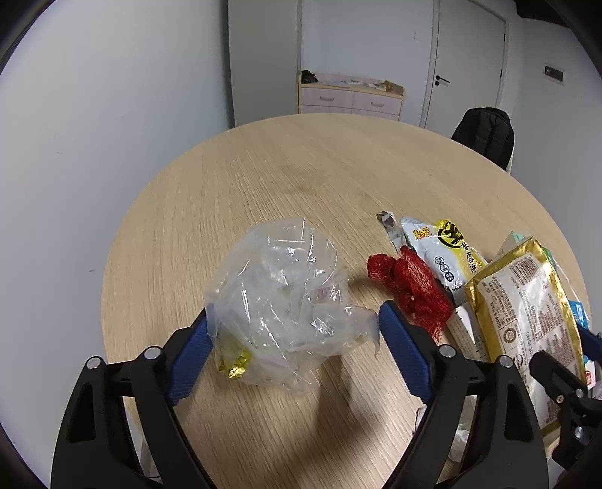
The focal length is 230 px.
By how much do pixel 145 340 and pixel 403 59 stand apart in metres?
2.507

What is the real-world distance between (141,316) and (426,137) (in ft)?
2.260

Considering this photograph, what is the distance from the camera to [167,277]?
18.9cm

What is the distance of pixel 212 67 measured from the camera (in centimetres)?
91.4

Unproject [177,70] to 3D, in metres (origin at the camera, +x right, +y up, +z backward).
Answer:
(-0.493, 0.710, -0.634)

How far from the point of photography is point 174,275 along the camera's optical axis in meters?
0.191

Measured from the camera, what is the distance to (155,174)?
68.5cm

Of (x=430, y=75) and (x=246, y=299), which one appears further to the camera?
(x=430, y=75)

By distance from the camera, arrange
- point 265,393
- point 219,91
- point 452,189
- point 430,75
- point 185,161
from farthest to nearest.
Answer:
point 430,75, point 219,91, point 185,161, point 452,189, point 265,393

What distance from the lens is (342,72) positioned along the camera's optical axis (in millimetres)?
1653

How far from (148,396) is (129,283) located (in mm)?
180

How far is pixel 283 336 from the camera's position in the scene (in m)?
0.096

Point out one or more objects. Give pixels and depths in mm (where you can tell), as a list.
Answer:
- round table (263, 181): 304 mm
- crumpled clear plastic bag (286, 301)

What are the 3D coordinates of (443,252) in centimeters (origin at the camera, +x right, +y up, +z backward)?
(13.8, -0.6, -19.2)

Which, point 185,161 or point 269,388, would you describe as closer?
point 269,388

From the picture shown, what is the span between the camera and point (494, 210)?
0.900ft

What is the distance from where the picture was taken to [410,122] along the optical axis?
192.9 cm

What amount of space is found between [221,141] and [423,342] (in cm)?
49.0
